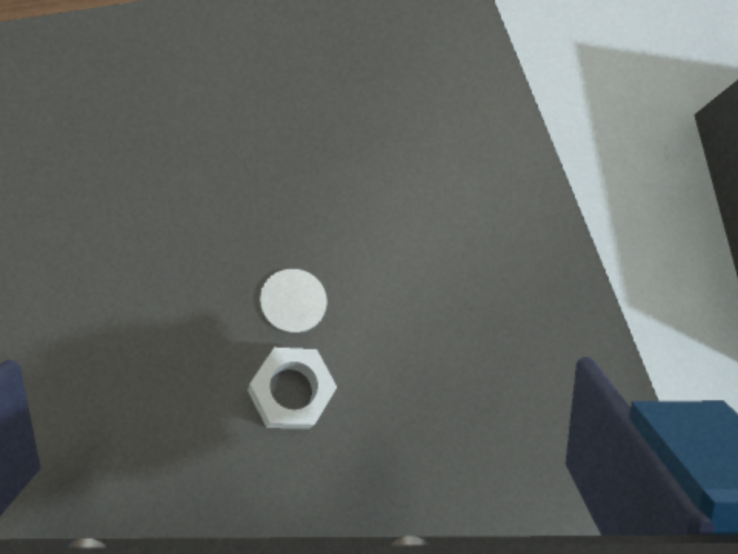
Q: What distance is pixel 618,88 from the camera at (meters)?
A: I'd estimate 0.235 m.
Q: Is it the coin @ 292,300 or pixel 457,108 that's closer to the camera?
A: the coin @ 292,300
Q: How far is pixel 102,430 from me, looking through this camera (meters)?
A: Roughly 0.151 m from the viewpoint.
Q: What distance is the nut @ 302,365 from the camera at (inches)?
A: It's 6.3 in away.
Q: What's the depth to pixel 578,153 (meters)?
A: Its depth is about 0.219 m.
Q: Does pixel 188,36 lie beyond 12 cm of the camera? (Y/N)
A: Y
